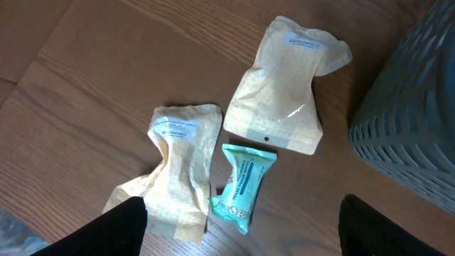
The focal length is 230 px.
Tell me how far the end effector's fingertips are from the white packet located at (x=271, y=114). approx. 27.8 cm
how far in front of the tool tip is the teal packet located at (x=252, y=161), along the approach approx. 22.2 cm
To center the gripper on the teal packet located at (x=252, y=161), go left or right? right
